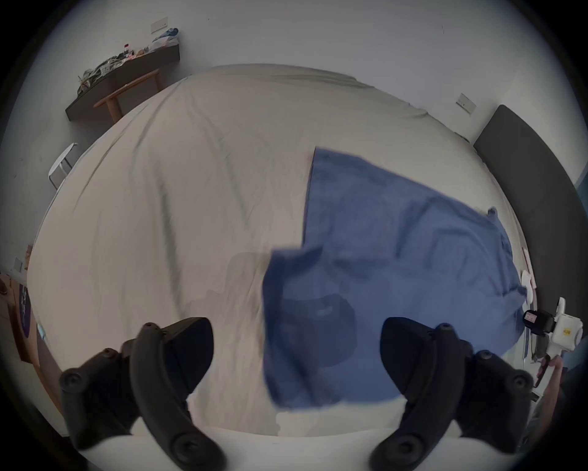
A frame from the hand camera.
Tell me: the point at [271, 181] or the point at [291, 120], which is nearer the camera? point at [271, 181]
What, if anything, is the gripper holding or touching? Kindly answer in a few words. Nothing appears to be held.
Is the point at [283, 325] nearer the camera than the point at [399, 272], or is it the reverse? point at [283, 325]
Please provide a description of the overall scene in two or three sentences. The photograph presents a wide-angle view of a large surface covered with a wrinkled beige sheet, on which a blue cloth is spread. A dark upright panel stands at the right, and a dark surface bearing assorted items is visible at the upper left. Two black gripper fingers extend into view from the bottom.
Is the point at [292, 165] less than 40 centimeters from the camera? yes
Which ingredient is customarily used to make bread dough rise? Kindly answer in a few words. Yeast.
how far between the point at [399, 272] and the point at [382, 175]
(in centimeters) Round it. 18
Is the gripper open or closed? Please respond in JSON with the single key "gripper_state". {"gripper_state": "open"}
